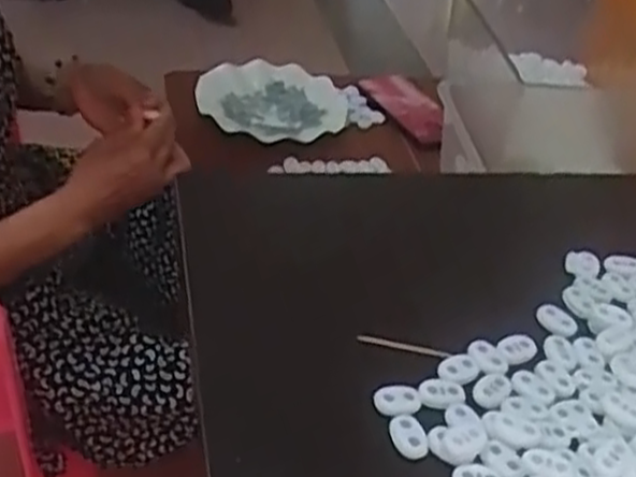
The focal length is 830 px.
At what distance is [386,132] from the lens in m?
1.088

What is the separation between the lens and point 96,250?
3.675 ft

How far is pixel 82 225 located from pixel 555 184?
43.9cm

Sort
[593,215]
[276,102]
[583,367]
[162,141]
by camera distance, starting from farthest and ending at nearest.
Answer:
[276,102] > [162,141] > [593,215] > [583,367]

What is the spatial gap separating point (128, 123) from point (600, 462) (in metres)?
0.627

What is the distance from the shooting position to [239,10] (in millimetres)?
2596

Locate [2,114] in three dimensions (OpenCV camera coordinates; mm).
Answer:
(-327, -129, 848)

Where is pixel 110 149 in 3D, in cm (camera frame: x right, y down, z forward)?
(-21.7, -9.2, 85.7)

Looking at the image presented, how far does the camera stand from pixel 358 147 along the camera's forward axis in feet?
3.484

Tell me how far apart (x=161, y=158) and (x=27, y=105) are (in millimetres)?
261

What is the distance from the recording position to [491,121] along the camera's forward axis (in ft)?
3.021

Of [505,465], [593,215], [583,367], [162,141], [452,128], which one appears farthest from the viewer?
[452,128]

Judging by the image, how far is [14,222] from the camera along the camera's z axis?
0.758 m

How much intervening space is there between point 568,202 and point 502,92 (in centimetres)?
30.2

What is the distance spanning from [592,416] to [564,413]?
1.4 cm

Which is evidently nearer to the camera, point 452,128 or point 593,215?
point 593,215

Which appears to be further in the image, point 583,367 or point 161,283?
point 161,283

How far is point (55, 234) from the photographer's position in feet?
2.603

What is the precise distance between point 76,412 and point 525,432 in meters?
0.604

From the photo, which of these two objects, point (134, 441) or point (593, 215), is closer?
point (593, 215)

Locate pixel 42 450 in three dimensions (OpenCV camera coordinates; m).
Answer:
(-0.303, 0.234, 0.901)

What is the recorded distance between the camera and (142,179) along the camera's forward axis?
776 millimetres

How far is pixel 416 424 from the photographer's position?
1.282ft
